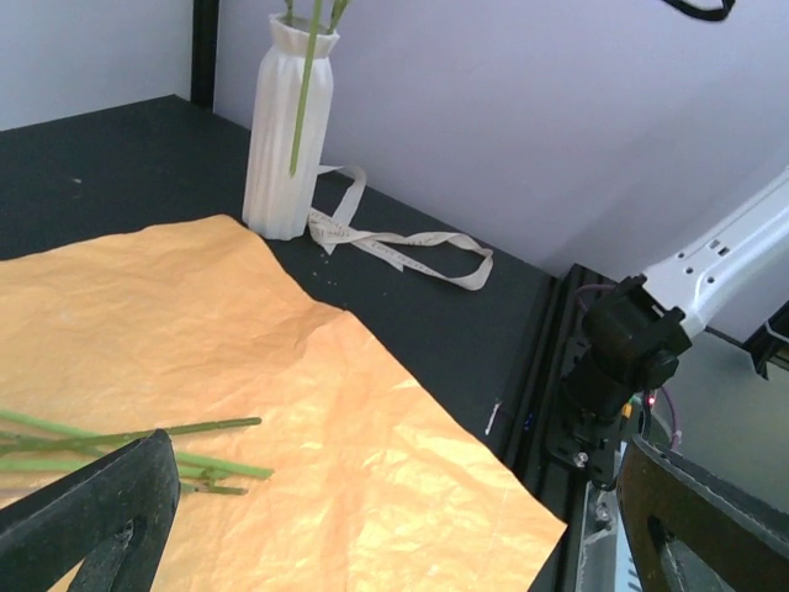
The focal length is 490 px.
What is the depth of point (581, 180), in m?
0.717
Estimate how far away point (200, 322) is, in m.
0.462
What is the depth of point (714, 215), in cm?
67.6
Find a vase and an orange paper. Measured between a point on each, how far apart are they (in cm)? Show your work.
Vase: pixel (277, 196), depth: about 55.9 cm
Orange paper: pixel (176, 323), depth: about 45.3 cm
Offset across the image: about 15.8 cm
Depth offset = 55.9 - 45.3 = 10.6 cm
Total distance = sqrt(offset across the image^2 + depth offset^2) = sqrt(15.8^2 + 10.6^2) = 19.0 cm
